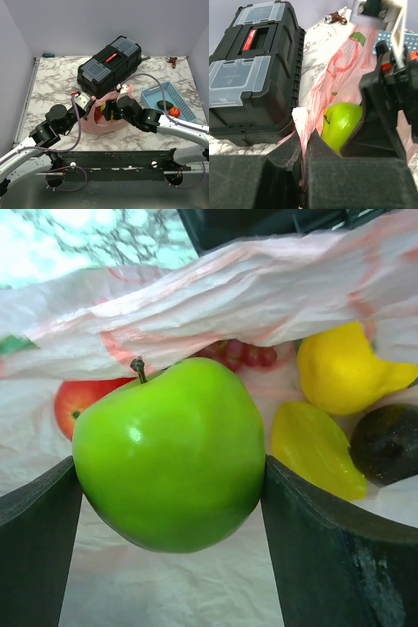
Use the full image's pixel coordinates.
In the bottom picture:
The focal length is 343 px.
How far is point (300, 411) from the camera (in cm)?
27.4
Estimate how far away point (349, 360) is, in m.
0.246
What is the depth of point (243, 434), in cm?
12.3
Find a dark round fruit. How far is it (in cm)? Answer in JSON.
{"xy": [401, 442], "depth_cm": 23.5}
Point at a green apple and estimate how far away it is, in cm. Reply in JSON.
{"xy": [168, 454], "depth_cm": 10.9}
